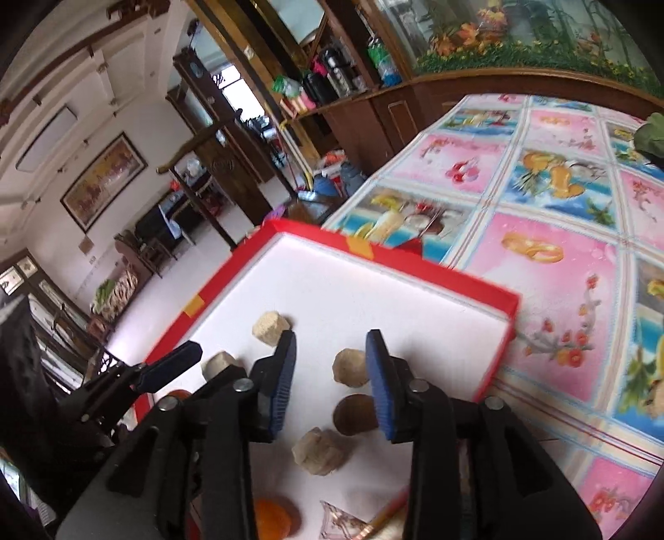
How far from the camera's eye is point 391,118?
3.698 ft

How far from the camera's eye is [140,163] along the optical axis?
3.30m

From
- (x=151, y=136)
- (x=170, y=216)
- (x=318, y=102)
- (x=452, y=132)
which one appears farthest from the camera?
(x=151, y=136)

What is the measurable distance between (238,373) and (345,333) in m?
0.07

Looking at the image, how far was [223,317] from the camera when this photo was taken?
239mm

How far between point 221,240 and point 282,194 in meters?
0.85

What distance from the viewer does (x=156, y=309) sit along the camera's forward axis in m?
2.40

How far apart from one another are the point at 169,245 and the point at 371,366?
402.1 cm

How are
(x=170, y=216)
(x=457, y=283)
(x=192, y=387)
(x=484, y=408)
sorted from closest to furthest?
(x=484, y=408), (x=457, y=283), (x=192, y=387), (x=170, y=216)

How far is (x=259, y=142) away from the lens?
0.98m

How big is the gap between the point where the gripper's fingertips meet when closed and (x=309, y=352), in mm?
47

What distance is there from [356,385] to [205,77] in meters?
3.79

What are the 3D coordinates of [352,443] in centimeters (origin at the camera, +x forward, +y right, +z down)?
(11.7, 1.3, 9.2)

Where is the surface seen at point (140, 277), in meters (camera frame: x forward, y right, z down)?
(3.198, -2.935, 0.049)

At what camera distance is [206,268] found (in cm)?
236.2

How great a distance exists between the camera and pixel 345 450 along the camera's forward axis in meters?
0.12

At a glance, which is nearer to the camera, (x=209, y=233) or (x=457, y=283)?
(x=457, y=283)

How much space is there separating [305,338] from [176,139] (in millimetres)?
4963

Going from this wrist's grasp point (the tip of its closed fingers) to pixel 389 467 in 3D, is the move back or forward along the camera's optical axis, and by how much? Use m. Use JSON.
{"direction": "back", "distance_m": 0.029}

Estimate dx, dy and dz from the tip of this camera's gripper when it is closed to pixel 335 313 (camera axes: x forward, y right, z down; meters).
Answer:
(0.054, 0.003, -0.008)

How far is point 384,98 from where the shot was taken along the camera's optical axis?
1.05 meters

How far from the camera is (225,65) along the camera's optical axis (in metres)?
3.30

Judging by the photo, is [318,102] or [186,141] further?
[186,141]

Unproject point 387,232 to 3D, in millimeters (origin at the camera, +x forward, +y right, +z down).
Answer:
(227, 54, -38)

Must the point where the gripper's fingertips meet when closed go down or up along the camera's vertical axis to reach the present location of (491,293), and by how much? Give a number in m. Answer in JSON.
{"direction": "up", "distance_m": 0.026}

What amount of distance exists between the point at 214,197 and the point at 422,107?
3.36 m

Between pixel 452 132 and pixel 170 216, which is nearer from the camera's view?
pixel 452 132
